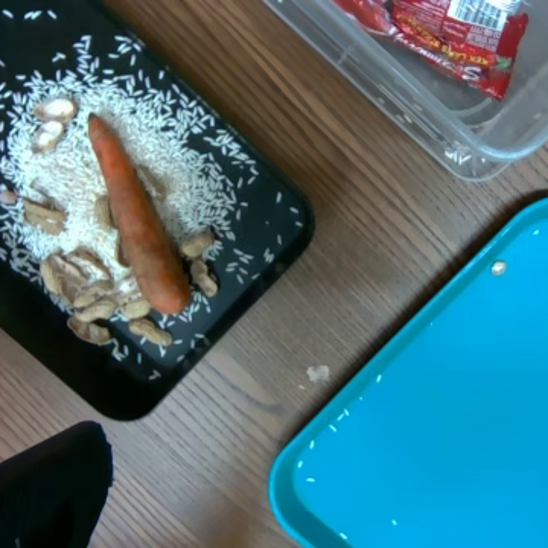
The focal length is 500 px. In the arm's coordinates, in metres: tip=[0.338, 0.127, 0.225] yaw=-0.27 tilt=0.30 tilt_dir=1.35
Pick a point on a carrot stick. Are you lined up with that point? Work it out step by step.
Carrot stick: pixel (151, 253)
Going straight down, the gripper lands at: (352, 272)
Gap right in the picture ~ -0.122 m
Gap up in the picture ~ 0.014 m
Picture right, in the arm's axes = (cos(yaw), sin(yaw)) = (cos(-0.27), sin(-0.27)) = (0.964, -0.267)
Picture up, in the arm's axes = (-sin(yaw), cos(yaw)) = (0.267, 0.964)
Move = gap right * picture right + gap up * picture up = -0.122 * (0.964, -0.267) + 0.014 * (0.267, 0.964) = (-0.114, 0.046) m
Target = tip + move = (0.338, 0.127) + (-0.114, 0.046) = (0.224, 0.173) m
Length of the move = sqrt((-0.114)**2 + 0.046**2) = 0.123 m
Lined up (within 0.02 m)? 0.123 >= 0.02, so no
